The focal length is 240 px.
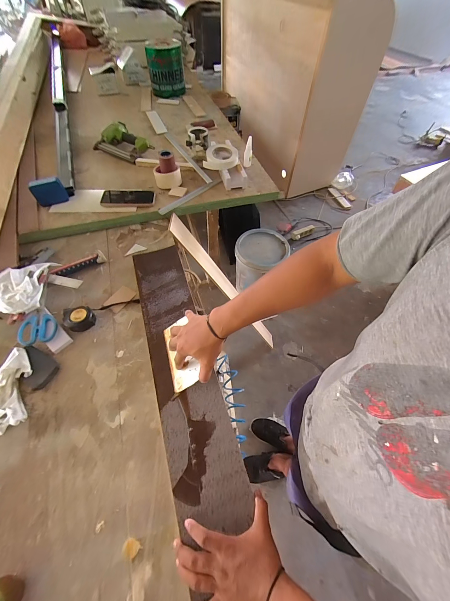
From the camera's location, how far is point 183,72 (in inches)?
52.42

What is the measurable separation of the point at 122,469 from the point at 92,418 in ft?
0.378

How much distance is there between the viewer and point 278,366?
137.5 cm

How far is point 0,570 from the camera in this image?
36.9 cm

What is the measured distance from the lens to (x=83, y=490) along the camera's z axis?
0.425 m

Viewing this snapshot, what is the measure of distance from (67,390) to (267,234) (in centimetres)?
127.9

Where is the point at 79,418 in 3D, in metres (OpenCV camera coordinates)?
(-0.290, 0.235, 0.485)

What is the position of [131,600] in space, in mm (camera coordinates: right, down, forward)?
(-137, 440, 358)

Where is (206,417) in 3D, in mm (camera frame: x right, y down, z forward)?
(-36, 229, 475)

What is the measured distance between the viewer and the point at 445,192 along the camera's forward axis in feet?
0.681

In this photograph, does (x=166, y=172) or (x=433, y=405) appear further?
(x=166, y=172)

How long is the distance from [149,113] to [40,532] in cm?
153.1

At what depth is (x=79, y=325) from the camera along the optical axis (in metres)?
0.565

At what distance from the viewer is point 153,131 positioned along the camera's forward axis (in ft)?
3.790

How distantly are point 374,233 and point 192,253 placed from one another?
648 mm

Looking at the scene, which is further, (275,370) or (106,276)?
(275,370)

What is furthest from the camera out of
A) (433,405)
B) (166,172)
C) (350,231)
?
(166,172)

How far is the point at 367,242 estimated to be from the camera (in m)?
0.279

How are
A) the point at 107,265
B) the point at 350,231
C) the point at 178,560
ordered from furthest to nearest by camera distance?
the point at 107,265
the point at 178,560
the point at 350,231

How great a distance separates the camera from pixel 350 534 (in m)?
0.336

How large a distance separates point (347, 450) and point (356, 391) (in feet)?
0.282

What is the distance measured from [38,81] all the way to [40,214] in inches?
47.44
